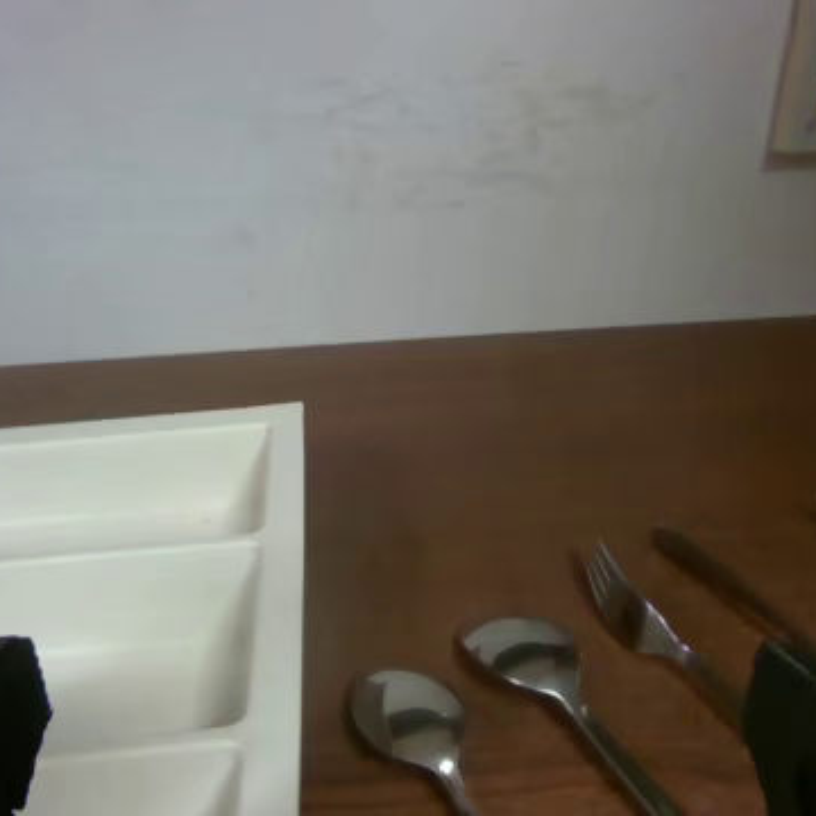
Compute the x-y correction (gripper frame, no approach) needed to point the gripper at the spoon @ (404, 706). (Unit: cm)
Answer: 0.7 cm right, 16.3 cm down.
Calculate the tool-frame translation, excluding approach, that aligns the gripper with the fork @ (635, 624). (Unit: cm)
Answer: 11.0 cm right, 15.4 cm down.
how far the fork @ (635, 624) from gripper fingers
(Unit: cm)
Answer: 26.5 cm.
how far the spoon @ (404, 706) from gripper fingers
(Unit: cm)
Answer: 22.0 cm.
